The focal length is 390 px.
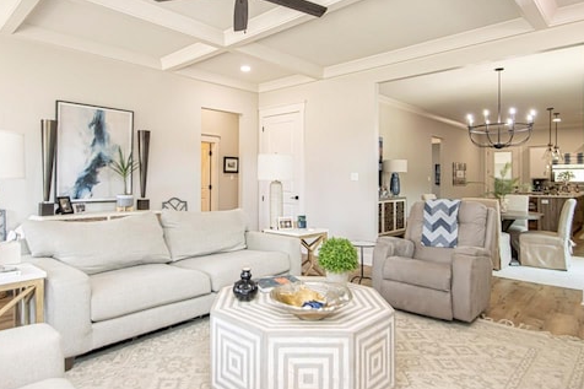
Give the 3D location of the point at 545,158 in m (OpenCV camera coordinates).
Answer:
(6.94, -1.01, 11.31)

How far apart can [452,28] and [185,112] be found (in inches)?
136

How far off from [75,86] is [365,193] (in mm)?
3821

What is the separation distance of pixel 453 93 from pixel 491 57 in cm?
314

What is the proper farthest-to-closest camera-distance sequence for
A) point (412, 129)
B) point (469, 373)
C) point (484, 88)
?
1. point (412, 129)
2. point (484, 88)
3. point (469, 373)

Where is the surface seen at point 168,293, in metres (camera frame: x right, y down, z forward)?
(-0.88, 0.70, 2.71)

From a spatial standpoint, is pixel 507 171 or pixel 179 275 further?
pixel 507 171

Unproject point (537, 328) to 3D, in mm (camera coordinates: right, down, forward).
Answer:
(1870, 1019, 3192)

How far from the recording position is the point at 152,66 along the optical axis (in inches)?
194

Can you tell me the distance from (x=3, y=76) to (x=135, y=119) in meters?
1.48

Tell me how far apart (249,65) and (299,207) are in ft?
7.34

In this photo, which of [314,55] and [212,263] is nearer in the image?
[212,263]

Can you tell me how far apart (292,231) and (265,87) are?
3096 mm

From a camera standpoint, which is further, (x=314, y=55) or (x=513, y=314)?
(x=314, y=55)

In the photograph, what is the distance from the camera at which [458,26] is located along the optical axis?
406 cm

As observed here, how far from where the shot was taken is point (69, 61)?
415cm

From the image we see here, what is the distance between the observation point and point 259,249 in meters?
3.78

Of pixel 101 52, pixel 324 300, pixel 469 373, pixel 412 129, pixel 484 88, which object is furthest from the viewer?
pixel 412 129

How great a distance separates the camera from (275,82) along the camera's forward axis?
6155 millimetres

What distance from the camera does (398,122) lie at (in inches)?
314

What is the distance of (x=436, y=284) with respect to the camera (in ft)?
10.4

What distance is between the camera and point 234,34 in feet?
13.2

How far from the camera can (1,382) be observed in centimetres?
122
